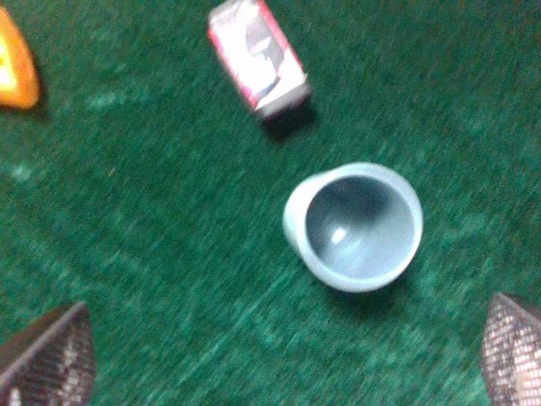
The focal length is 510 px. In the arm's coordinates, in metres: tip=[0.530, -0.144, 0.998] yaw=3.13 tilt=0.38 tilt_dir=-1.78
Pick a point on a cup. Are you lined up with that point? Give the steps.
Cup: pixel (353, 216)
Spot straight below the gripper: (246, 239)
Offset right in the image ≈ 0.080 m
Offset up in the image ≈ 0.018 m
Image right, in the arm's axes = (cos(yaw), sin(yaw)) = (cos(3.13), sin(3.13)) = (-1.000, 0.012)
Image up, in the arm's axes = (-sin(yaw), cos(yaw)) = (-0.012, -1.000)
Move = offset right × image right + offset up × image up = 0.080 × (-1.000, 0.012) + 0.018 × (-0.012, -1.000) = (-0.080, -0.017) m
Target = tip + move = (0.530, -0.144) + (-0.080, -0.017) = (0.450, -0.161) m
Length of the move = √((-0.080)² + (-0.017)²) = 0.082 m
Lined up (within 0.02 m)? 0.082 ≥ 0.02, so no
